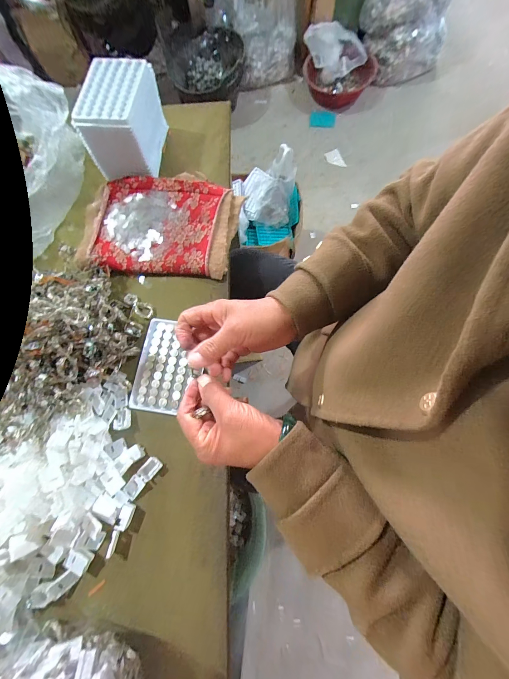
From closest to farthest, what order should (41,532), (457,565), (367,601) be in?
(457,565), (367,601), (41,532)

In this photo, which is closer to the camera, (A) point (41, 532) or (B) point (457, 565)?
(B) point (457, 565)

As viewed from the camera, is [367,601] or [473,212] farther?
[367,601]

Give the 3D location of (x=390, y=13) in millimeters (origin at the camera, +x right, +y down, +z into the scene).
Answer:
(600, -1434, 1189)

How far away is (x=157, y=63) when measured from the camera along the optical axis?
1.35 meters

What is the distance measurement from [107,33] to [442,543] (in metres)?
1.92

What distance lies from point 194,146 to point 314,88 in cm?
136.9

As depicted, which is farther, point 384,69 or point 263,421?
point 384,69

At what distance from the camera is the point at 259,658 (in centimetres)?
80.3

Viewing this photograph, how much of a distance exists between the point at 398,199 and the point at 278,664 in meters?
1.24

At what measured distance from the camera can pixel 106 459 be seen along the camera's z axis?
0.34 m

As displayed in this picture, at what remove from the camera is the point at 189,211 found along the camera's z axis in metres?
0.43

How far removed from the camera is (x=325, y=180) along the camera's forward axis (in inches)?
52.25

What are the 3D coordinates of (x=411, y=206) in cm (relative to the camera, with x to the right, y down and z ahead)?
(16.4, -13.9, 28.2)

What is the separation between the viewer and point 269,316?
0.27 m

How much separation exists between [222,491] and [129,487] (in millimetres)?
117

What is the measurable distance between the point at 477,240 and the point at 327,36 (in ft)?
5.82

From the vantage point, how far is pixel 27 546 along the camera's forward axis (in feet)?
0.96

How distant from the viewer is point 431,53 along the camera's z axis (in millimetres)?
1313

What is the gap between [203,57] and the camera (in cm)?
136.0

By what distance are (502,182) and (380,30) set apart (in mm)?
1768

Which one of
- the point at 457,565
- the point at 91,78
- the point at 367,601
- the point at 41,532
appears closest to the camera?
the point at 457,565

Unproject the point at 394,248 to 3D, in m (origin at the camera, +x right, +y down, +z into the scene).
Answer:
(0.149, -0.096, 0.286)
